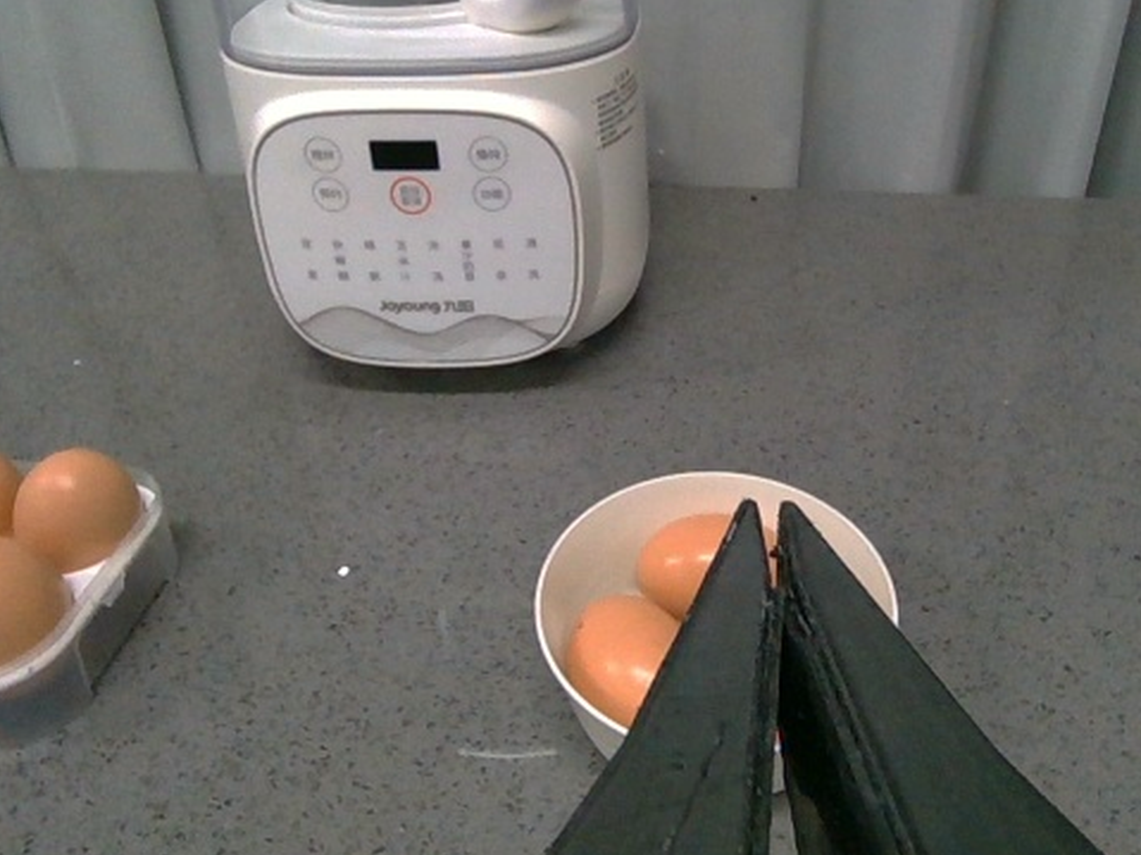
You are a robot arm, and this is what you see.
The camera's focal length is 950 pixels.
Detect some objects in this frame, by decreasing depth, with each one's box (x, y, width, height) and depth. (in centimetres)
1. brown egg: [12, 448, 131, 126]; 34.3 cm
2. white bowl: [534, 472, 364, 285]; 34.1 cm
3. brown egg: [636, 512, 138, 107]; 33.6 cm
4. brown egg: [565, 595, 114, 131]; 30.0 cm

